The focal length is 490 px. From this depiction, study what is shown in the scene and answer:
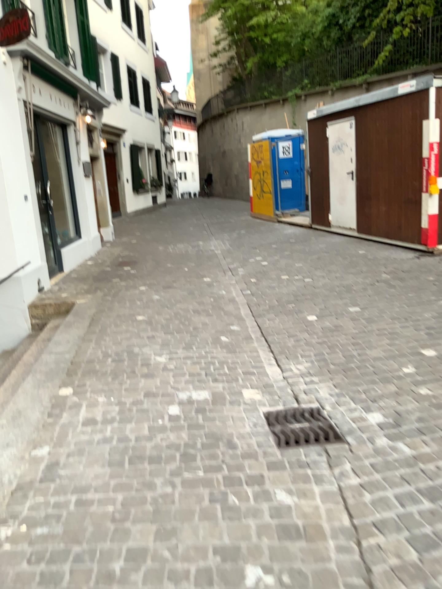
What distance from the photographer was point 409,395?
312 centimetres

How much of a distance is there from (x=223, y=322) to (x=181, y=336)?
0.54 meters

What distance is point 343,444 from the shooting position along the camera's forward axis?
8.66 feet

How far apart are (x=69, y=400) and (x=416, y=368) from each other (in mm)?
2437

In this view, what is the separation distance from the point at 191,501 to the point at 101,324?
2943 millimetres

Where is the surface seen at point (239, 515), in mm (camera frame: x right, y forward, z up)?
(75, 2088, -951)

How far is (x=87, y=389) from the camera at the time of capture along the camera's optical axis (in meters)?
3.37

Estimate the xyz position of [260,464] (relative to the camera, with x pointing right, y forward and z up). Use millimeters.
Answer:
(193, 2467, -868)

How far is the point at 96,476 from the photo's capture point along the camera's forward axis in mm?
2361

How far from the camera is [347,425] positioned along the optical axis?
9.30ft

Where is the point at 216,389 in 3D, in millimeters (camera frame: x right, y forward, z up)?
(-38, 3389, -666)

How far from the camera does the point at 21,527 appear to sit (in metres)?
2.04

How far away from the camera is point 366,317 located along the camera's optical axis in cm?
470

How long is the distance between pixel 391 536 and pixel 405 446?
70cm

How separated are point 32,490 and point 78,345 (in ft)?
6.88

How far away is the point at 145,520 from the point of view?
206 cm

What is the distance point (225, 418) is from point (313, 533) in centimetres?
107

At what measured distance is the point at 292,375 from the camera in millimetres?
3613
